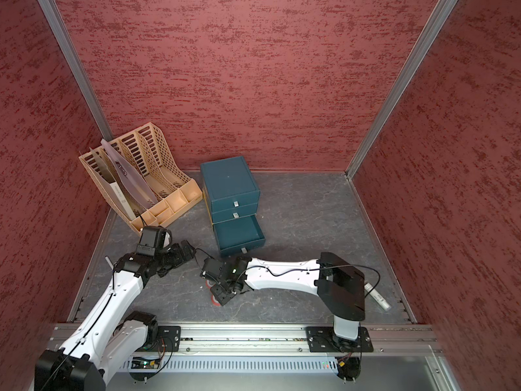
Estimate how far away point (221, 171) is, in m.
0.93
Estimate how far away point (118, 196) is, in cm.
82.0
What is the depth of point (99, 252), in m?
0.99
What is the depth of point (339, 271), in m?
0.52
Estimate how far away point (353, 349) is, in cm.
66.7
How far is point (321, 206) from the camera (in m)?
1.10
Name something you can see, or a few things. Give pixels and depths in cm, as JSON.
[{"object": "grey translucent folder", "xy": [146, 196], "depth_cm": 113.2}, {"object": "white beige paper folder", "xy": [122, 197], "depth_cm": 83.1}]
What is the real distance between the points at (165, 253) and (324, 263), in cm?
44.4
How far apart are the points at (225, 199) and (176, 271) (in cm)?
34.3
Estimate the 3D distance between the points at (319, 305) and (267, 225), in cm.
35.7
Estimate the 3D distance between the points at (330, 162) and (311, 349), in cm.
86.5
